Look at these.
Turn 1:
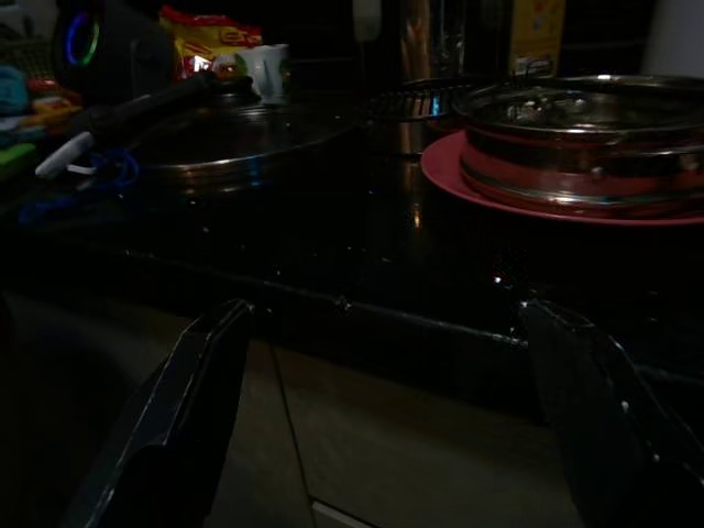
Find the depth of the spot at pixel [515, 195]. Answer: Looks like 23.9 centimetres.
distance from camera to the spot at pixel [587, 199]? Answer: The camera is 21.9 centimetres from the spot at pixel [587, 199].
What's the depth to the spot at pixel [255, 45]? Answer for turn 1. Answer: 65.1 centimetres from the camera.
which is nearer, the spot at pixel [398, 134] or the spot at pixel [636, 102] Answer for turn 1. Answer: I'd say the spot at pixel [636, 102].
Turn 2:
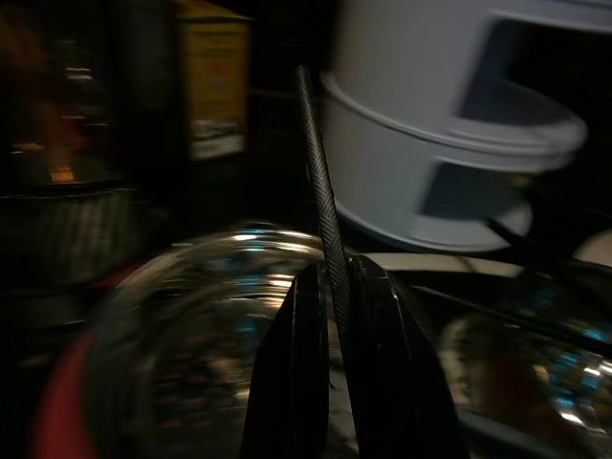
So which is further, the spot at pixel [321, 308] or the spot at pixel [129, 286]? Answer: Looks like the spot at pixel [129, 286].
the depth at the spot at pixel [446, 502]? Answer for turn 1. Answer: 26.2 centimetres.
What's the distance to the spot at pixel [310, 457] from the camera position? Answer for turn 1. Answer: Approximately 31.2 centimetres.
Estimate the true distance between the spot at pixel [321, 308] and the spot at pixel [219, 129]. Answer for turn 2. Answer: About 37.0 centimetres.
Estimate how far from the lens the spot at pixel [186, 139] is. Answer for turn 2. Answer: The camera is 39.5 centimetres from the spot at pixel [186, 139].
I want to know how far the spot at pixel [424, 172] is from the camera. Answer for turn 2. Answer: The depth is 29.0 centimetres.
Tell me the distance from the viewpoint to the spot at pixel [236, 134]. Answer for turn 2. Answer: Around 43.4 centimetres.
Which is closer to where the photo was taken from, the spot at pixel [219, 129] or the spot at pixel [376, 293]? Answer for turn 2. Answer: Looks like the spot at pixel [376, 293].
